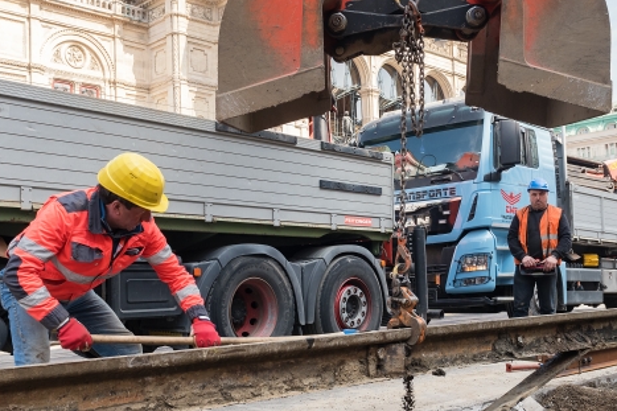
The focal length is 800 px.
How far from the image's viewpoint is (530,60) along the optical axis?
462cm

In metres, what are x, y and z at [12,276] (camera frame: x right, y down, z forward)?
(-1.37, 0.33, 3.69)

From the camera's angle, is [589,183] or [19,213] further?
[589,183]

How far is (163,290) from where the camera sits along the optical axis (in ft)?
23.2

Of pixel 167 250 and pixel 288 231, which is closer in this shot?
pixel 167 250

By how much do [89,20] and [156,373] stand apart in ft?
112

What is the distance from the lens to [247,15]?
15.8ft

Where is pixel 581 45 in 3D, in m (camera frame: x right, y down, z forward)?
(1.59, -0.93, 4.73)

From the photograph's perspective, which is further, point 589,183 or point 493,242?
point 589,183

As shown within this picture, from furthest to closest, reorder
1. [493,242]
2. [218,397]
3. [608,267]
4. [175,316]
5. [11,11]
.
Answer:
[11,11], [608,267], [493,242], [175,316], [218,397]

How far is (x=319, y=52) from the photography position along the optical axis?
4612 mm

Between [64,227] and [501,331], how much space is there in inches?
83.3

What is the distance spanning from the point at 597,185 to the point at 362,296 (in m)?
6.96

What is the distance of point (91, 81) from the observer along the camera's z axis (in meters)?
34.2

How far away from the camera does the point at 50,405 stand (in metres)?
2.41

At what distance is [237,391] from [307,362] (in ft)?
1.11

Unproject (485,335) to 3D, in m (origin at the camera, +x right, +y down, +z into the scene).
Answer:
(0.83, 0.61, 3.75)

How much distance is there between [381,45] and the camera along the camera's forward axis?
16.0 ft

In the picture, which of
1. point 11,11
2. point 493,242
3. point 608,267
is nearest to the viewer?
point 493,242

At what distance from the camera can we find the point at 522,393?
445cm

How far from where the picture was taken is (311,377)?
3.08 metres

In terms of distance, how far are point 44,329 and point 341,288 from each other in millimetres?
4894

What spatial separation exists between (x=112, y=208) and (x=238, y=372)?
1309mm
